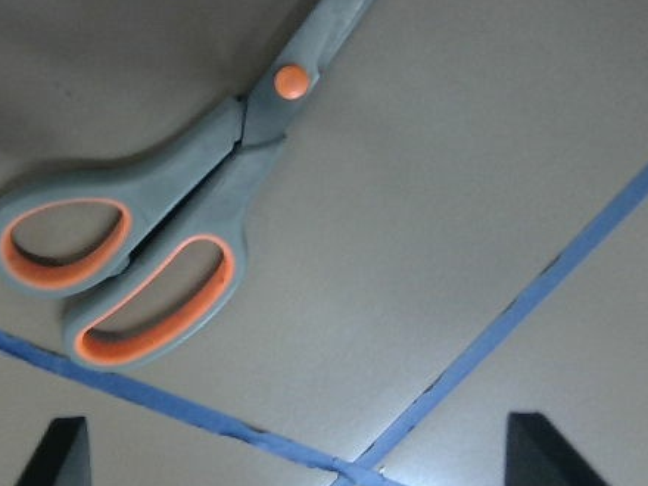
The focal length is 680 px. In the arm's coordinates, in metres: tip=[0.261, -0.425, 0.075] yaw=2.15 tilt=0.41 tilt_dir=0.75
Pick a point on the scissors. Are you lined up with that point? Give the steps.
Scissors: at (181, 198)
Going straight down, the gripper lands at: (258, 239)
Error right in the picture: about -0.025 m
Error up in the picture: about 0.022 m
Picture right, in the arm's axes = (cos(yaw), sin(yaw)) = (cos(2.15), sin(2.15)) = (-0.547, 0.837)
Picture up, in the arm's axes = (-sin(yaw), cos(yaw)) = (-0.837, -0.547)
Move = error right * picture right + error up * picture up = -0.025 * (-0.547, 0.837) + 0.022 * (-0.837, -0.547) = (-0.005, -0.033) m
New position = tip + move = (0.261, -0.425) + (-0.005, -0.033) = (0.256, -0.458) m
Length of the move = sqrt((-0.005)^2 + (-0.033)^2) = 0.033 m
Lined up (within 0.02 m)? 0.033 >= 0.02, so no
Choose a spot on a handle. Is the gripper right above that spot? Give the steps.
Handle: at (211, 217)
Going straight down, the gripper lands at: (258, 239)
Error right in the picture: about -0.016 m
Error up in the picture: about 0.015 m
Picture right, in the arm's axes = (cos(yaw), sin(yaw)) = (cos(2.15), sin(2.15)) = (-0.547, 0.837)
Picture up, in the arm's axes = (-sin(yaw), cos(yaw)) = (-0.837, -0.547)
Move = error right * picture right + error up * picture up = -0.016 * (-0.547, 0.837) + 0.015 * (-0.837, -0.547) = (-0.004, -0.022) m
New position = tip + move = (0.261, -0.425) + (-0.004, -0.022) = (0.257, -0.447) m
Length of the move = sqrt((-0.004)^2 + (-0.022)^2) = 0.022 m
Lined up (within 0.02 m)? 0.022 >= 0.02, so no
